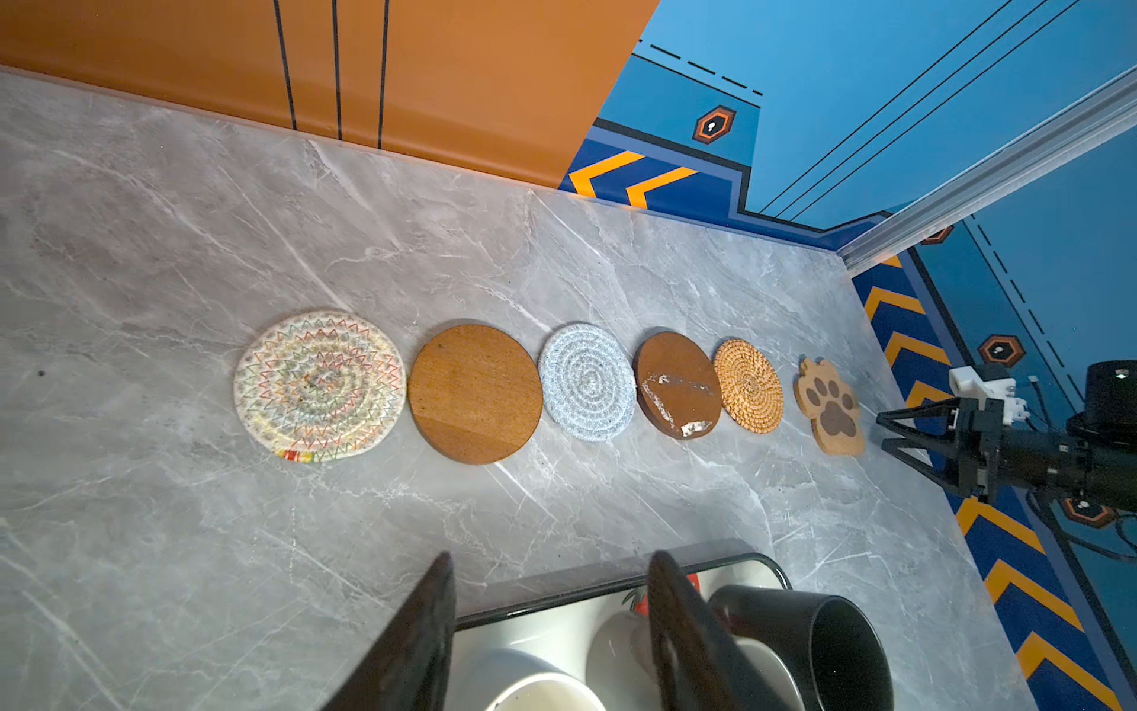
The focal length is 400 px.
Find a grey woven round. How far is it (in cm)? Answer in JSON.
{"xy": [586, 368], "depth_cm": 37.8}
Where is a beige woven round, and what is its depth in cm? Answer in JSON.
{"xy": [748, 378], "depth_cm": 47.1}
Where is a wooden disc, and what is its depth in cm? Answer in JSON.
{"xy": [475, 398], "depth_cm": 32.0}
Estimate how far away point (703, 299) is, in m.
0.499
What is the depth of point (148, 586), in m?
0.218
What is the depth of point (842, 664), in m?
0.294
